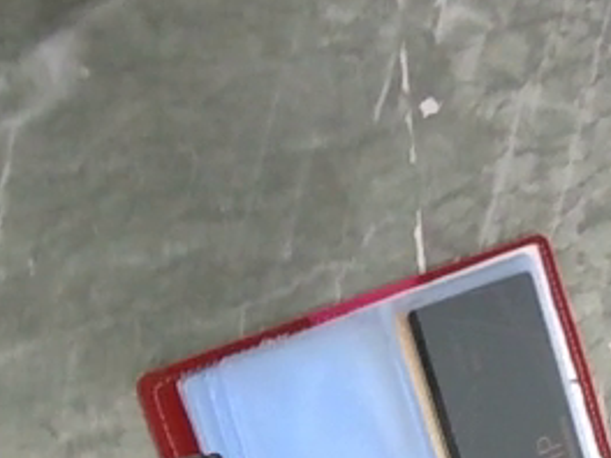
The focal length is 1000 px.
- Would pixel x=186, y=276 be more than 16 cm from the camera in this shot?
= Yes
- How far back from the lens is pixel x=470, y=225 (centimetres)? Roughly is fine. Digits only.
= 36
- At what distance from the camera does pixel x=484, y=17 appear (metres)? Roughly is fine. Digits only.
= 0.38
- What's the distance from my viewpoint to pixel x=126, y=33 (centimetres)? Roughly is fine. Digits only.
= 32
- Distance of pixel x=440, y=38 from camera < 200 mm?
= No
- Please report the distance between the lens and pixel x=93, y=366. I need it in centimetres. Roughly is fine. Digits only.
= 31
